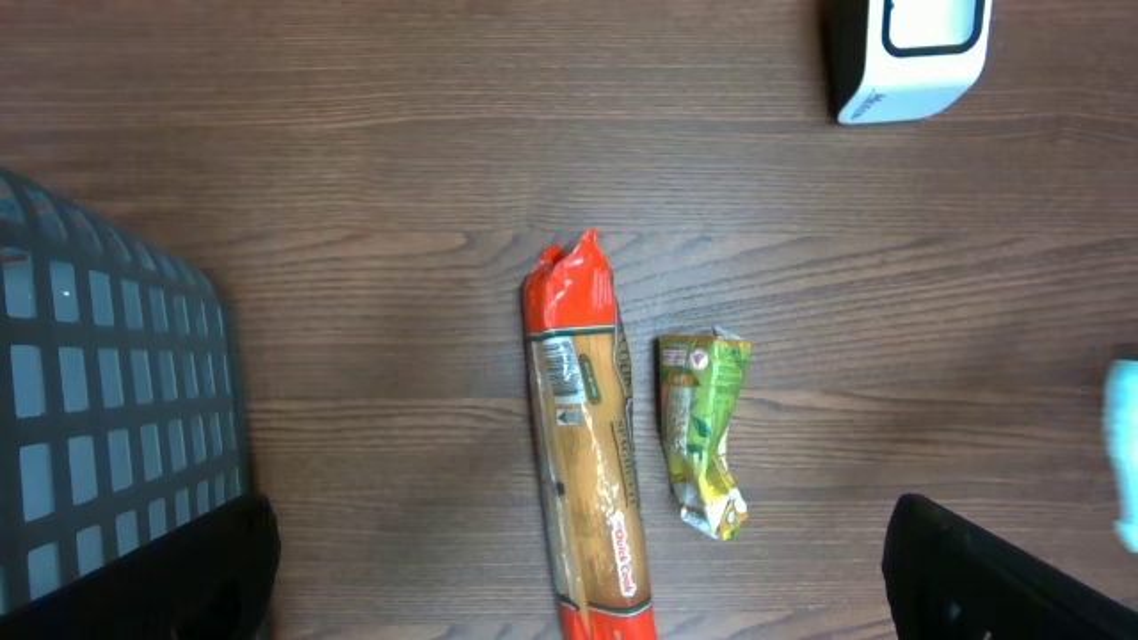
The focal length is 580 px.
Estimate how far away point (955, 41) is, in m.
0.397
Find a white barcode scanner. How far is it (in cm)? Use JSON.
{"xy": [907, 54], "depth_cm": 39.6}
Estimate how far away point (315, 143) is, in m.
0.428
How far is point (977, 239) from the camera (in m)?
0.460
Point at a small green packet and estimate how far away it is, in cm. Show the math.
Position in the image: (705, 361)
Opposite edges: (699, 528), (705, 334)
Size in pixels = √((705 − 699)² + (528 − 334)²) = 194 px
Physical size ≈ 13.0 cm
Distance from the camera = focal length × physical size / size in pixels = 580 × 13.0 / 194 = 38.9 cm
